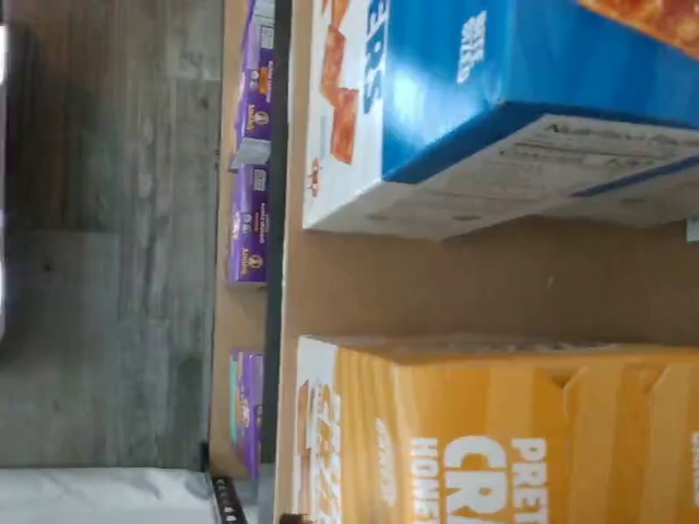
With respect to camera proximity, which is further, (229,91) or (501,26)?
(229,91)

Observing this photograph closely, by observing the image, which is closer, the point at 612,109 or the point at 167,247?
the point at 612,109

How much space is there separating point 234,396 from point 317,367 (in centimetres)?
65.7

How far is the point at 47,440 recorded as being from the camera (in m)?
0.952

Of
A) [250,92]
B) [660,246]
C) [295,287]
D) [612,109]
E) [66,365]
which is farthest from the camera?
[66,365]

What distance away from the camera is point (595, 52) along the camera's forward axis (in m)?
0.124

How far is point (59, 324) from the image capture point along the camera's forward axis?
0.967 metres

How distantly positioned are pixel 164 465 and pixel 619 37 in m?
0.990

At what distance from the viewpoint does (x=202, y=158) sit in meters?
1.036

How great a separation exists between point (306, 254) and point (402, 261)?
0.050m

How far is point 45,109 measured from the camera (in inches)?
38.54

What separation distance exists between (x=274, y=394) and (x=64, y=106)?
2.648 ft

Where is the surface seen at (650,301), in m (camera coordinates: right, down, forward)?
(0.167, 0.016, 0.380)

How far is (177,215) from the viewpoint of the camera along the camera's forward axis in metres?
1.021

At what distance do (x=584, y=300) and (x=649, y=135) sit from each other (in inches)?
9.48

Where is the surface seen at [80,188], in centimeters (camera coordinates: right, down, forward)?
(-41.4, -12.7, 98.5)

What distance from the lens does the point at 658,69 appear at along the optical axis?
0.415 ft

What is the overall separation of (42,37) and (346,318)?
88.5cm

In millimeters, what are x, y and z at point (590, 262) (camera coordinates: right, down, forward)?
(130, -6, 371)

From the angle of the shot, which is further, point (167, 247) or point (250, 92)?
point (167, 247)

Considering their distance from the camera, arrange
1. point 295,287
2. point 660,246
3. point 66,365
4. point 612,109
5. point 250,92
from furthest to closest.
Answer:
point 66,365 > point 250,92 > point 660,246 > point 295,287 > point 612,109

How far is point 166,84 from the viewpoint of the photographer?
1.028 m

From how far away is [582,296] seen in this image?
14.49 inches
